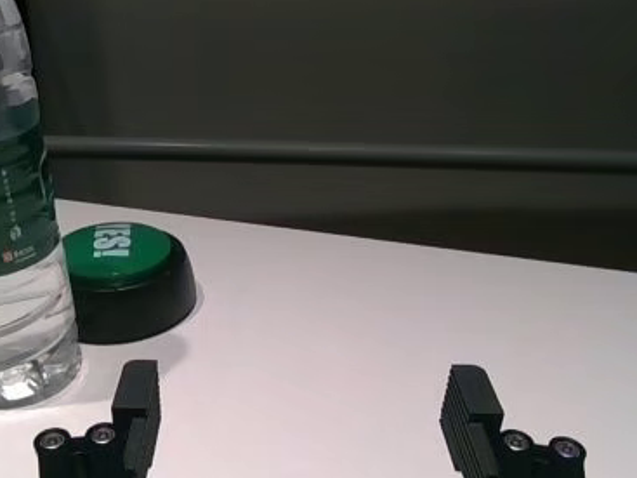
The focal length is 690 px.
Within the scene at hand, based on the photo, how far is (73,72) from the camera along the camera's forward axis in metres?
0.894

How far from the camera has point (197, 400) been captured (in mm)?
304

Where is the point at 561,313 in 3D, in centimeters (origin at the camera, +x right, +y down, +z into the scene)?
(13.3, 4.2, 38.6)

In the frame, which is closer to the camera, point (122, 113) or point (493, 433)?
point (493, 433)

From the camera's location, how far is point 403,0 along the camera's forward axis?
834 millimetres

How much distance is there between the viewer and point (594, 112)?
0.877 meters

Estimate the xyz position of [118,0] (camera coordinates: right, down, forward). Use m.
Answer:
(-0.248, -0.293, 0.851)

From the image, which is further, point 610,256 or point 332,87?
point 610,256

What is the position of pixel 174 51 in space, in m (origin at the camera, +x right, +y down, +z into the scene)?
(-0.184, -0.236, 0.874)

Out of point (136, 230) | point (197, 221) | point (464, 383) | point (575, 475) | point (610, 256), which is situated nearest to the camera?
point (575, 475)

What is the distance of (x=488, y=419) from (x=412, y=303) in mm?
235

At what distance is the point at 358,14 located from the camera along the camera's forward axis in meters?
0.843

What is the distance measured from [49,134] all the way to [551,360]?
79.3cm

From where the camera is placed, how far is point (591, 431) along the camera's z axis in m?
0.299

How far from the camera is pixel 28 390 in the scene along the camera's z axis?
0.291 m

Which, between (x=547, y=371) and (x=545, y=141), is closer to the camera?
(x=547, y=371)

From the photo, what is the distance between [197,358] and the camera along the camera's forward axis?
0.331 metres

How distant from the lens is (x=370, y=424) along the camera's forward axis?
0.296m

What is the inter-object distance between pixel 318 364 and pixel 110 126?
2.259 feet

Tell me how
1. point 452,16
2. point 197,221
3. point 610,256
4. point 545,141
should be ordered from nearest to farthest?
point 197,221 < point 452,16 < point 545,141 < point 610,256

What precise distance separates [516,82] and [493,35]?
6.4 cm

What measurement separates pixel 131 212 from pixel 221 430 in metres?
0.236

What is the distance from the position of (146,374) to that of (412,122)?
77.1 centimetres
